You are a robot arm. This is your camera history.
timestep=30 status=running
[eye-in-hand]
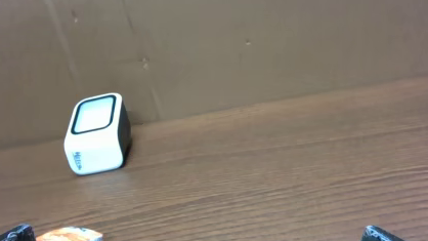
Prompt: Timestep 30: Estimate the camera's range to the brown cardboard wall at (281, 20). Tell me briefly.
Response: 571 mm or so.

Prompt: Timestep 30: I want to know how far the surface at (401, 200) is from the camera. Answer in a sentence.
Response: It's roughly 345 mm from the lens.

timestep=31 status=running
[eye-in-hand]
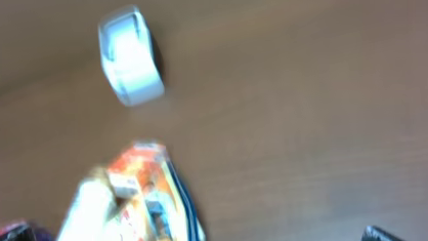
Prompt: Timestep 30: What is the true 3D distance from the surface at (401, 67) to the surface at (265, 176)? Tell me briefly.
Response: Straight line: 351 mm.

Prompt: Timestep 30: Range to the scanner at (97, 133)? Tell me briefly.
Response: 508 mm.

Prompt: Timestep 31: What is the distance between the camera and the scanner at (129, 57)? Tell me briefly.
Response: Looks like 562 mm.

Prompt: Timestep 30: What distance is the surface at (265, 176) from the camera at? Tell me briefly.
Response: Looks like 426 mm.

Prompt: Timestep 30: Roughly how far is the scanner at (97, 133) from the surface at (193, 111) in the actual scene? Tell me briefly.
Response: About 208 mm, straight-line.

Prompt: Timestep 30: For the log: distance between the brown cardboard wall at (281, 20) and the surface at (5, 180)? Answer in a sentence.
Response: I get 557 mm.

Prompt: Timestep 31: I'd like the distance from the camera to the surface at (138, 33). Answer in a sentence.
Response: Its depth is about 575 mm.

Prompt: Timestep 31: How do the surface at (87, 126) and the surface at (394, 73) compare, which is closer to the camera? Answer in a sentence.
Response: I'd say the surface at (394, 73).

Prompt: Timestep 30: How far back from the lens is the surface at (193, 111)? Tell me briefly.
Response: About 656 mm from the camera.

